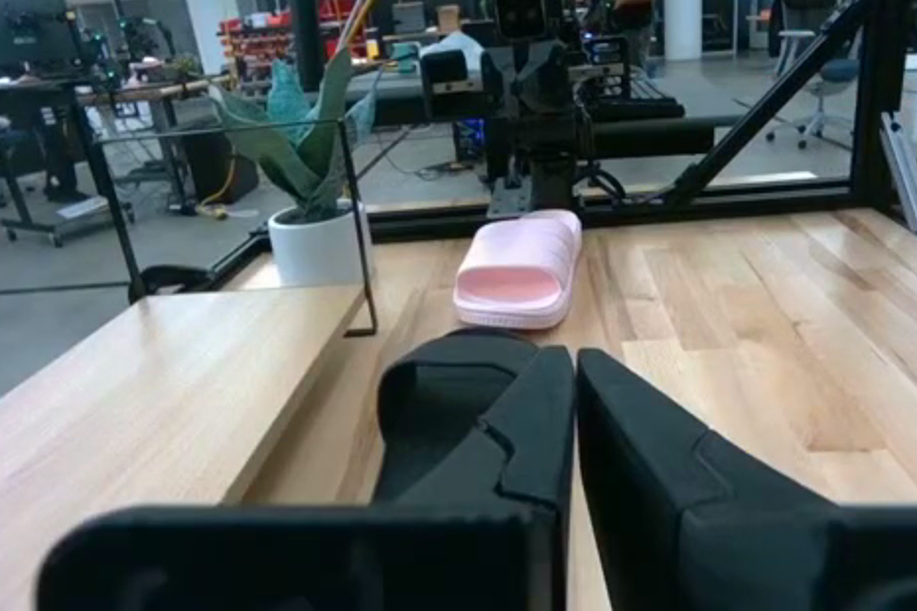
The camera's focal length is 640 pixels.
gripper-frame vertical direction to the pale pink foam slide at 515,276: down
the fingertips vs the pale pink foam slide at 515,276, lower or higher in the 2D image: lower
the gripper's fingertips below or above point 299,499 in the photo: above
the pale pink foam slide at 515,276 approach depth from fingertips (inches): 16
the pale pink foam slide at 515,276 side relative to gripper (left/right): left
